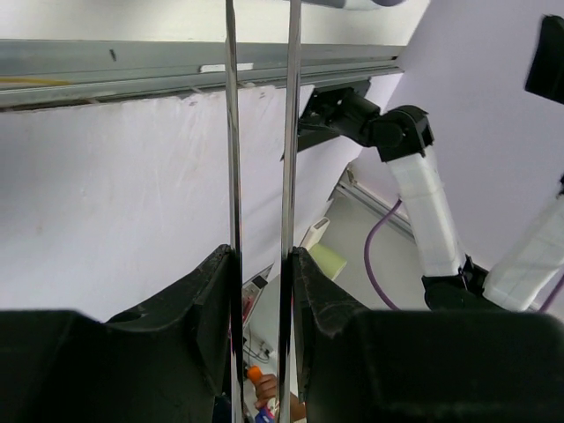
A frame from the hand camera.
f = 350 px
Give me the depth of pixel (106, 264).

34.8 cm

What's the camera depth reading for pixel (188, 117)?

30.6 cm

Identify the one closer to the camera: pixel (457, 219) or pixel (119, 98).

Pixel (119, 98)

